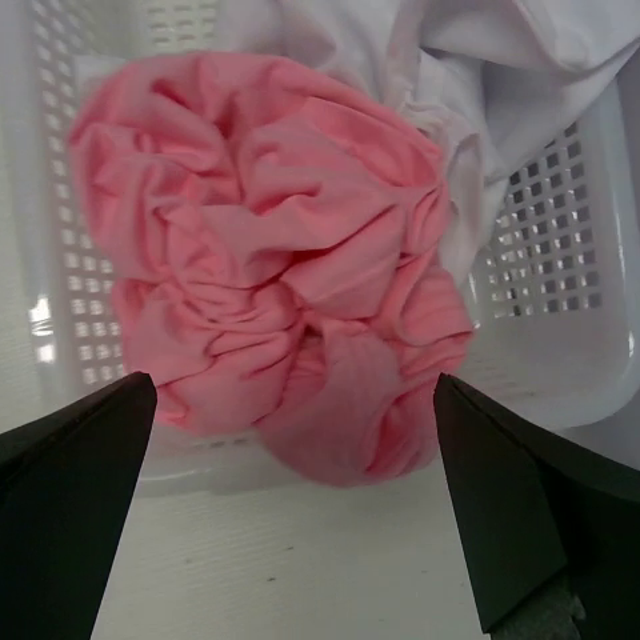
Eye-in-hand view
Question: If the camera had to face away from the white cloth at (491, 76), which way would it rotate, right or left?
A) left B) right
Answer: A

Question: If the gripper is at the image centre, which way, left or right, must it move in the image to get away from the white lattice basket at (556, 296)?
A) left B) right
Answer: A

